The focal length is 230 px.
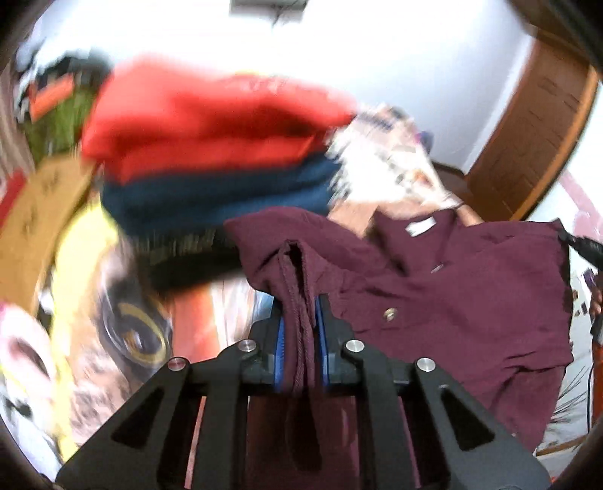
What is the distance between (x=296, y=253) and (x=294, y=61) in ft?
4.62

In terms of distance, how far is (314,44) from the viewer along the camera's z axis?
38.00 inches

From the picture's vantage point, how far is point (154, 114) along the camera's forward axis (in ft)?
0.36

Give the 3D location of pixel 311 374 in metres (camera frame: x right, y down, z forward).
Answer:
(0.003, 0.050, 0.078)

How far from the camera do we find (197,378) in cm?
6.1

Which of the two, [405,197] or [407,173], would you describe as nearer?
[405,197]

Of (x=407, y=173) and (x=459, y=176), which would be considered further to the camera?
(x=459, y=176)

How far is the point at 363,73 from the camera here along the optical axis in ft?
3.77

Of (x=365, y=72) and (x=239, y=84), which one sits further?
(x=365, y=72)

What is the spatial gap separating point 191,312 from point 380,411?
0.27 metres

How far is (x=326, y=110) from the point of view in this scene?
188mm

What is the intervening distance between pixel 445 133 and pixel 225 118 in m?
2.12

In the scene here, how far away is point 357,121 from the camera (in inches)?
24.27

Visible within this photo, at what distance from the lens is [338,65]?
109.7 cm

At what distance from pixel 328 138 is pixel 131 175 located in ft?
0.59

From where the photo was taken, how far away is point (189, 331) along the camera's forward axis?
0.25 meters

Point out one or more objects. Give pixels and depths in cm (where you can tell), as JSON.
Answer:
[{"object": "wooden door", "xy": [535, 124]}, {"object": "brass button", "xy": [390, 314]}, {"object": "red garment", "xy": [211, 124], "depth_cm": 13.5}, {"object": "large maroon button shirt", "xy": [471, 287]}]

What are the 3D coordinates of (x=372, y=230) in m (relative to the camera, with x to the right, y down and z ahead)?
(0.101, -0.019, 0.325)
